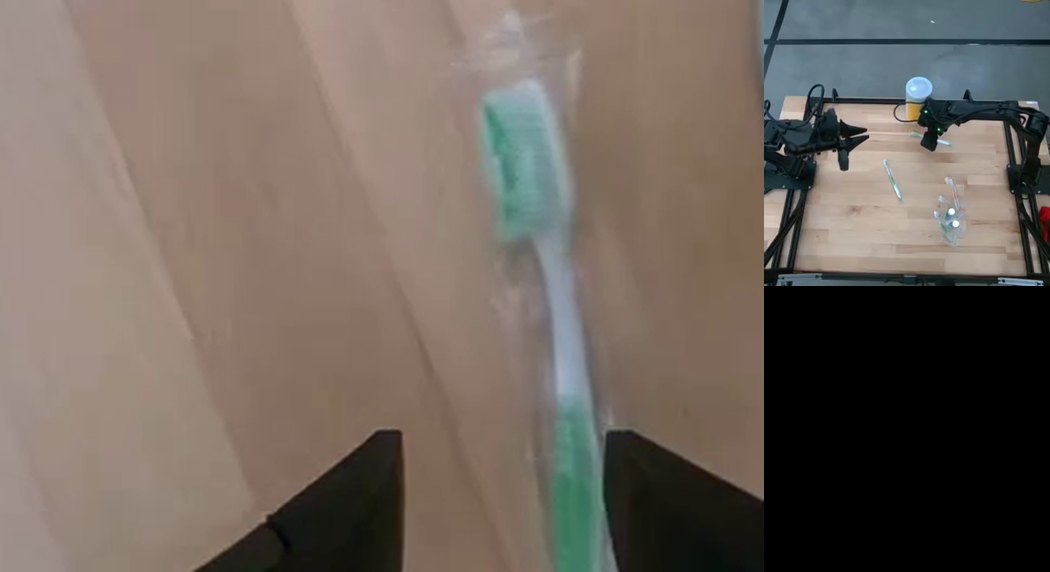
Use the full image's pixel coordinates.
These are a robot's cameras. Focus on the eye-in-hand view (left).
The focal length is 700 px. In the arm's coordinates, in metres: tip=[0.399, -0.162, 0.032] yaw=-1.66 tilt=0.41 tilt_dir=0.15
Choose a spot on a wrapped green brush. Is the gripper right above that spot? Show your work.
Wrapped green brush: at (574, 478)
Where the gripper would land: (515, 435)
Error right in the picture ≈ 0.013 m
Error up in the picture ≈ -0.008 m
Picture right, in the arm's axes = (cos(yaw), sin(yaw)) = (cos(-1.66), sin(-1.66)) = (-0.089, -0.996)
Picture up, in the arm's axes = (-sin(yaw), cos(yaw)) = (0.996, -0.089)
Move = error right · picture right + error up · picture up = 0.013 · (-0.089, -0.996) + (-0.008) · (0.996, -0.089) = (-0.009, -0.012) m
New position = tip + move = (0.399, -0.162) + (-0.009, -0.012) = (0.390, -0.174) m
Length of the move = √((-0.009)² + (-0.012)²) = 0.015 m
Lined up (within 0.02 m)? 0.015 < 0.02, so yes
